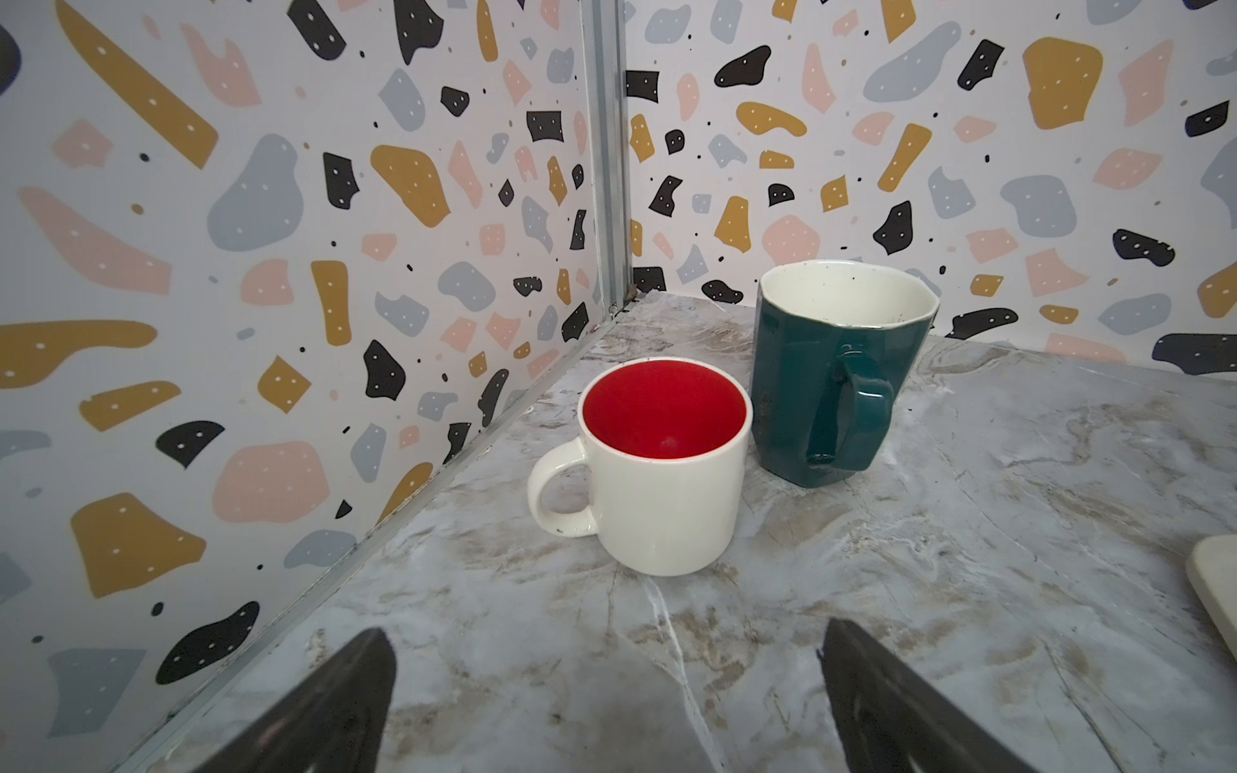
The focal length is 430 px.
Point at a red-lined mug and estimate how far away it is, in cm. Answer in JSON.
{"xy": [663, 414], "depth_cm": 25.3}
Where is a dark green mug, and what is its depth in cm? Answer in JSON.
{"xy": [809, 422], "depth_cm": 23.1}
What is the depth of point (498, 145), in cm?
36.3
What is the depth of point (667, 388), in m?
0.245
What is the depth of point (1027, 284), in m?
0.375
